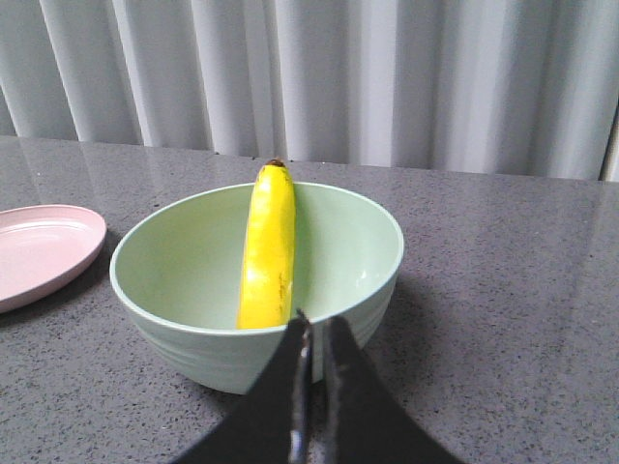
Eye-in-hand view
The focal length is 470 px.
viewer distance to the spot at pixel (465, 418):
30.4cm.
camera range to the spot at pixel (317, 293):
39.6cm.
the spot at pixel (510, 281) vs the spot at pixel (299, 107) farther:
The spot at pixel (299, 107).
camera depth of the spot at pixel (191, 259):
38.4cm.
the spot at pixel (269, 43) distance from lens:
68.8cm.
the spot at pixel (510, 281) / the spot at pixel (465, 418) distance:
16.6cm.
